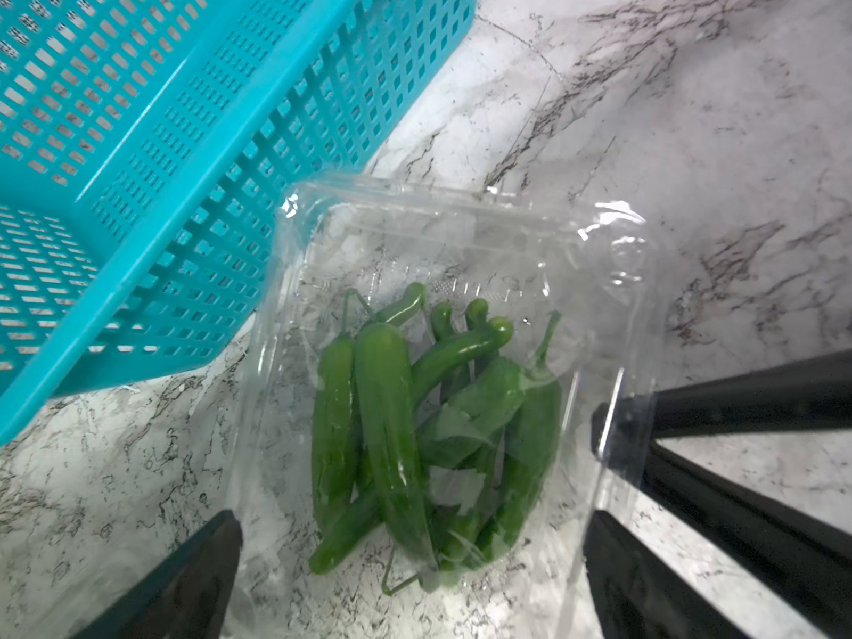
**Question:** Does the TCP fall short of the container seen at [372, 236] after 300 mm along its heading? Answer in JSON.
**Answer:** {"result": false}

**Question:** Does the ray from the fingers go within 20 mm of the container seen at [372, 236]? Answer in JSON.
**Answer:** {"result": false}

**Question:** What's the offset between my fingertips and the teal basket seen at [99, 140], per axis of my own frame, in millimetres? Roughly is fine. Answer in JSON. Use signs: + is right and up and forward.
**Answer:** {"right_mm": -233, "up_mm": 82, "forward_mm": 243}

